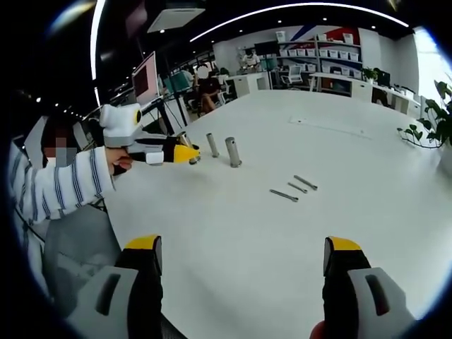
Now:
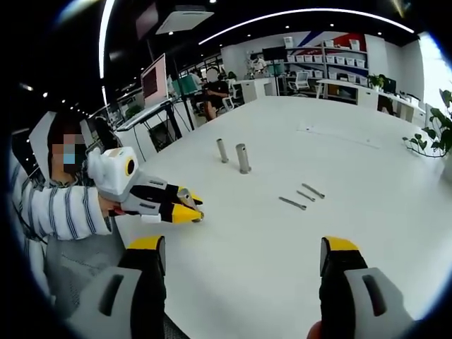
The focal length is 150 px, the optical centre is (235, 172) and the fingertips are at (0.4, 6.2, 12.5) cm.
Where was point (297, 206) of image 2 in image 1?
[289, 198]
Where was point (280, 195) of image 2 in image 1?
[272, 188]
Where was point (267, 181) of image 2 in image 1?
[258, 174]
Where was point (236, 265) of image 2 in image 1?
[230, 260]
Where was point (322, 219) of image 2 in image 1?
[315, 211]
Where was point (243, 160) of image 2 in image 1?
[233, 154]
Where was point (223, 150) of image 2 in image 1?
[213, 144]
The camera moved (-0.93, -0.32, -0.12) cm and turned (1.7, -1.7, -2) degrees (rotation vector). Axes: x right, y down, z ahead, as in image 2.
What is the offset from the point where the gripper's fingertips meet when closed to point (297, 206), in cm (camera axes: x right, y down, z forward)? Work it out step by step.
In image 1: (289, 198)
Lens distortion: small
Without the rotation = (289, 198) rotated by (-1.7, 1.7, 2) degrees = (293, 205)
Parallax in x = 293 − 297 = -4 px, too small to triangulate
Depth by eye ≈ 23.1 cm
Right of the camera ≈ 10.4 cm
Down from the camera ≈ 5.6 cm
Offset = (right, down, depth) − fingertips = (10.4, 5.6, 23.1) − (0.4, 6.2, 12.5) = (10.0, -0.6, 10.6) cm
Would closing now pinch that exact spot? no
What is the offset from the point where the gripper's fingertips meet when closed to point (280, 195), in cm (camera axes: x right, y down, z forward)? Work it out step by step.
In image 1: (272, 188)
Lens distortion: small
Without the rotation = (272, 188) rotated by (-1.7, 1.7, 2) degrees = (276, 194)
Parallax in x = 276 − 280 = -4 px, too small to triangulate
Depth by eye ≈ 25.9 cm
Right of the camera ≈ 8.1 cm
Down from the camera ≈ 4.1 cm
Offset = (right, down, depth) − fingertips = (8.1, 4.1, 25.9) − (0.4, 6.2, 12.5) = (7.7, -2.1, 13.4) cm
Would closing now pinch that exact spot? no
